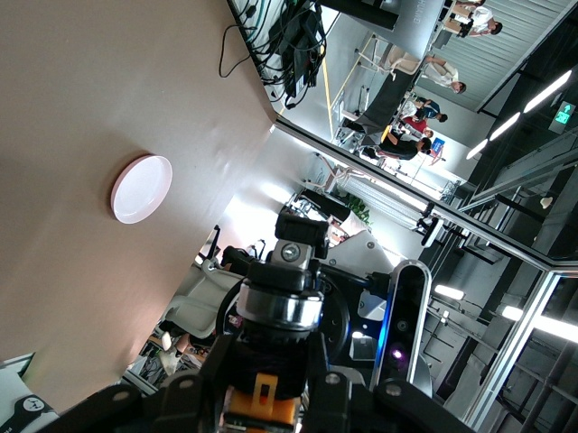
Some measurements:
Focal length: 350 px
How much distance separates the camera from pixel x=153, y=320?
[a] 1.331 metres
[b] 1.935 metres
[c] 0.631 metres
[d] 0.916 metres
a
Work out how far pixel x=544, y=257 is from the camera's viewpoint.
[a] 0.575 metres
[b] 1.116 metres
[c] 4.207 metres
[d] 2.167 metres
b
Between pixel x=119, y=76 and pixel x=153, y=320, what's the distance?
[a] 0.979 metres
[b] 2.423 metres
[c] 1.540 metres
a
What's the z-distance of pixel x=416, y=292 from the camera?
[a] 0.425 metres
[b] 1.638 metres
[c] 0.216 metres
[d] 0.834 metres
c
Depth of pixel x=180, y=239 from the viewer?
[a] 1.189 metres
[b] 1.946 metres
a
From this vantage point, how far off is pixel x=310, y=306?
[a] 0.149 metres
[b] 0.246 metres
a
From the viewpoint of this shot, is pixel x=113, y=134 under 2 metres away?
[a] Yes
[b] No
a
